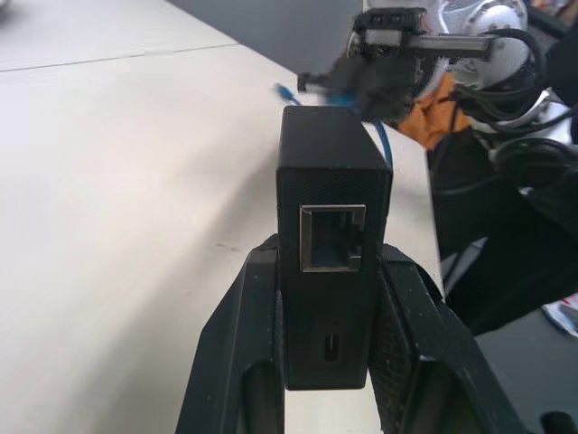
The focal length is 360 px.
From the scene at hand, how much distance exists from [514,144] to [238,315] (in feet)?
1.071

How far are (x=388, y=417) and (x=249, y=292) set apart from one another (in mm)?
37

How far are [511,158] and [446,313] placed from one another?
30.4 centimetres

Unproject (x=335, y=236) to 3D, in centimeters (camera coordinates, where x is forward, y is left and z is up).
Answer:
(6.8, -0.9, -0.3)

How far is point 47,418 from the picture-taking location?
12.2 centimetres

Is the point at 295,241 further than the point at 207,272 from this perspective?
No

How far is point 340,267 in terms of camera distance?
70 mm

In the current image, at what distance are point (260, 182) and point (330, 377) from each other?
0.231 metres

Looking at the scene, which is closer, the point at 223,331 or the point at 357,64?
the point at 223,331

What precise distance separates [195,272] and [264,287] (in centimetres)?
13.7

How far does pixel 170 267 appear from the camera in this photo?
19.3 cm

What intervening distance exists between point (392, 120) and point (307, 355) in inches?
6.77

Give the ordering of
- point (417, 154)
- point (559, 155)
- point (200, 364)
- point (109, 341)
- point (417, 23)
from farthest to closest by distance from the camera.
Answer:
point (417, 154) → point (559, 155) → point (417, 23) → point (109, 341) → point (200, 364)

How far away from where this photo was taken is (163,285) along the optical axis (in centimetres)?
18.3

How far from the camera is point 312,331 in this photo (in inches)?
3.00

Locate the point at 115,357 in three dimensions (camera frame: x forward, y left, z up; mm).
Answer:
(146, 72, -57)

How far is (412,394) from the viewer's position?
61 millimetres

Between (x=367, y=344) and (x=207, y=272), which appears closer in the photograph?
(x=367, y=344)

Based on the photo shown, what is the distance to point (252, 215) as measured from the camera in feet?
0.858

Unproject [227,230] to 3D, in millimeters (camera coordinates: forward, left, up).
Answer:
(237, 41, -7)

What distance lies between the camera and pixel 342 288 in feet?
0.235

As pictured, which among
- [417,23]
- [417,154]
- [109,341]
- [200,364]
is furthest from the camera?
[417,154]

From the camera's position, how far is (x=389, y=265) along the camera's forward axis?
0.253ft
